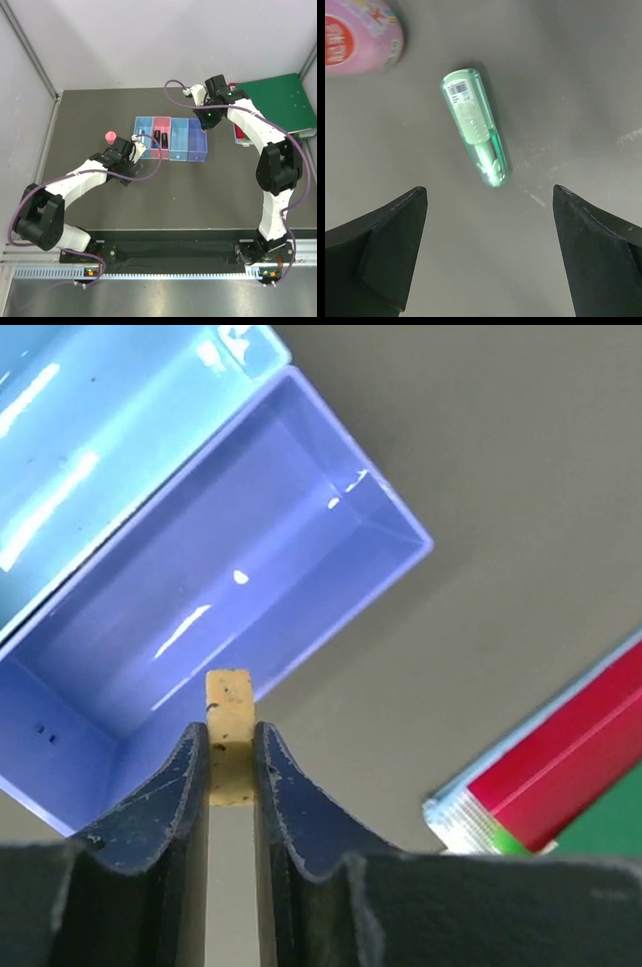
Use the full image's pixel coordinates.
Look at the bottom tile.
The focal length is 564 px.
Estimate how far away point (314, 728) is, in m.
0.281
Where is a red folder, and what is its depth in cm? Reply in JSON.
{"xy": [608, 739], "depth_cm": 27.5}
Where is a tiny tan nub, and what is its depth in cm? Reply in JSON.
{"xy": [230, 696], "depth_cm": 15.7}
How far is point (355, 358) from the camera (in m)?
0.230
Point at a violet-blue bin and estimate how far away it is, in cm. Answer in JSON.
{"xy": [223, 582], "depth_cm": 25.1}
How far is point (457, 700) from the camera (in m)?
0.281
